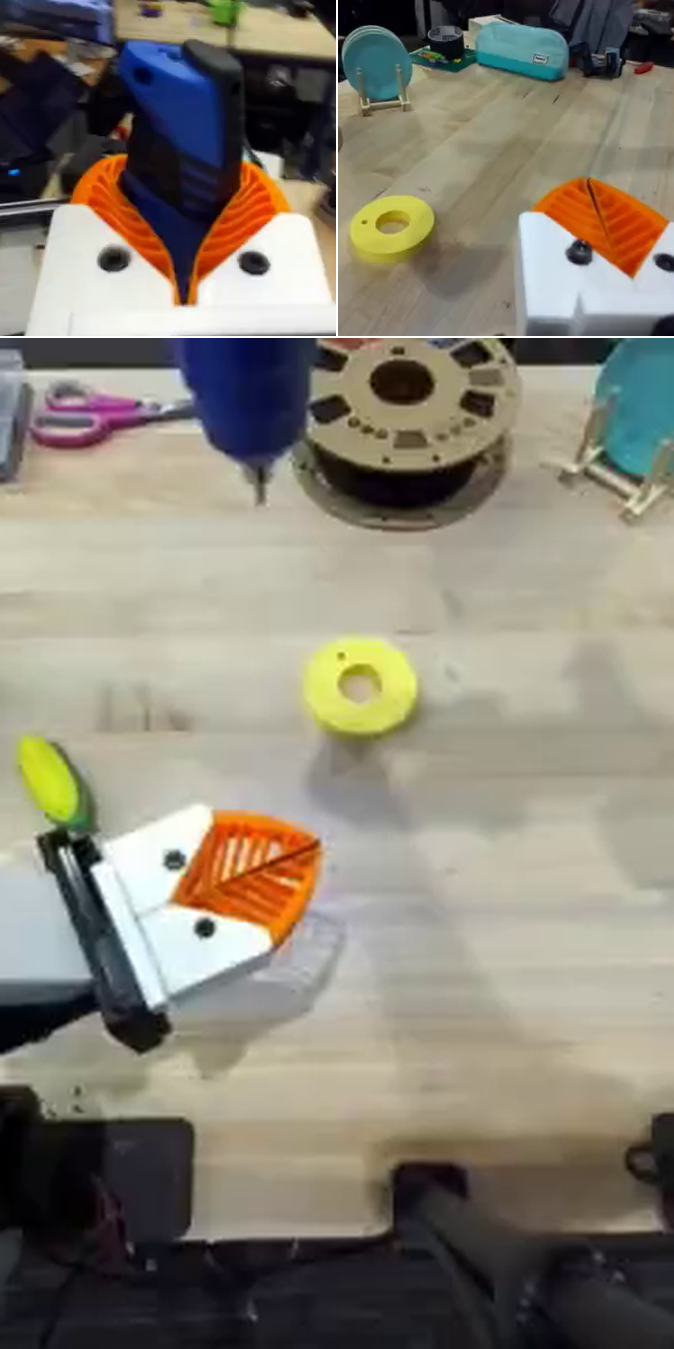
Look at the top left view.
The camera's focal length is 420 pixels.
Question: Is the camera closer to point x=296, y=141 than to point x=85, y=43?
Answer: no

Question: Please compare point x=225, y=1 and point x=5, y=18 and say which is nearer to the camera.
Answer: point x=5, y=18

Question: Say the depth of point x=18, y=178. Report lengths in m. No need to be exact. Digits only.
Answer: 1.0

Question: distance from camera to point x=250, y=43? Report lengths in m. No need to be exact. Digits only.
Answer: 2.3

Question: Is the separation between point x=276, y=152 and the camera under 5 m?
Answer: yes

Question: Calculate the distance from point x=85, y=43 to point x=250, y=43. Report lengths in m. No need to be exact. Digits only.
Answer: 1.0

